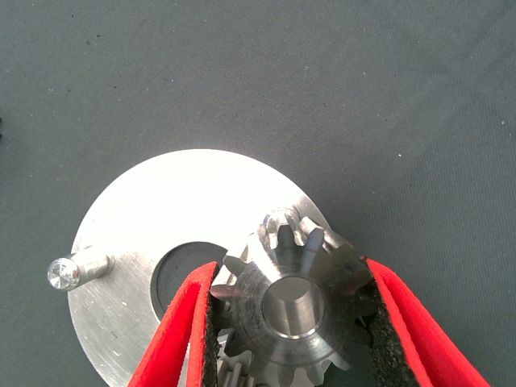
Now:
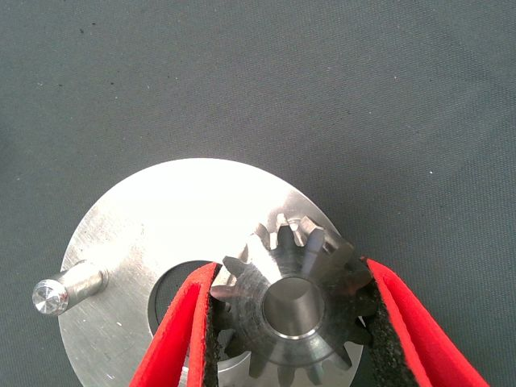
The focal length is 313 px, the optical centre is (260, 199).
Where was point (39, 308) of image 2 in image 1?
[54, 284]
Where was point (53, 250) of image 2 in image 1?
[63, 239]
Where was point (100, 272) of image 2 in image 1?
[106, 256]
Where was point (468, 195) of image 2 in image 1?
[434, 174]
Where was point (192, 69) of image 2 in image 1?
[186, 72]
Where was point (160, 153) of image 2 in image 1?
[158, 147]
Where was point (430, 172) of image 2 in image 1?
[399, 155]
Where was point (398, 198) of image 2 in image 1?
[372, 179]
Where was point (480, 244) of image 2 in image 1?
[447, 218]
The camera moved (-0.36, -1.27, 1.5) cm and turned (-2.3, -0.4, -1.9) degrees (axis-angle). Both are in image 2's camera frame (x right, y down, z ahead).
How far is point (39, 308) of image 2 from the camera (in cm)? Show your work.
Match in image 1: (54, 284)
Lens distortion: small
With the camera's turn undone = (54, 284) rotated by (2.3, 0.4, 1.9) degrees = (57, 264)
Disparity in y = 264 - 308 = -44 px
Pixels from centre = 264 - 199 = 65 px
Depth = (focal length * move down - pixels from centre * move ahead) / disparity = (313 * (-1.27) - 65 * 1.5) / (-44) = (-397.51 - 97.5) / (-44) = -495.01 / (-44) = 11.3 cm
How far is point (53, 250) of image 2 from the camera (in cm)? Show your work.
Match in image 1: (63, 239)
Lens distortion: small
With the camera's turn undone = (63, 239) rotated by (2.3, 0.4, 1.9) degrees = (66, 220)
Disparity in y = 220 - 250 = -30 px
Pixels from centre = 220 - 199 = 21 px
Depth = (focal length * move down - pixels from centre * move ahead) / disparity = (313 * (-1.27) - 21 * 1.5) / (-30) = (-397.51 - 31.5) / (-30) = -429.01 / (-30) = 14.3 cm
